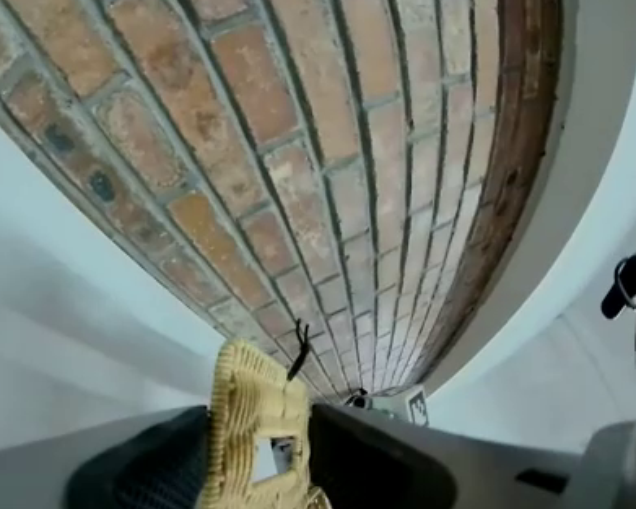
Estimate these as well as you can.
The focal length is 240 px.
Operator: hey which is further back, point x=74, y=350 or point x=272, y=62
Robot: Point x=272, y=62.
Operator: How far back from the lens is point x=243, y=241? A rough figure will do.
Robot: Around 29 cm.
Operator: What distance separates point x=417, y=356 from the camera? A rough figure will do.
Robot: Around 102 cm.
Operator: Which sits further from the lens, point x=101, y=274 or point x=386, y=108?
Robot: Point x=386, y=108.
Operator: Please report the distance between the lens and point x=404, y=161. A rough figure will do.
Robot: Around 31 cm.
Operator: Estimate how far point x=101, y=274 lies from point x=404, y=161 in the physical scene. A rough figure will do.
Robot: Around 37 cm.
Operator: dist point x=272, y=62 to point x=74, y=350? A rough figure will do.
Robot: Around 29 cm.
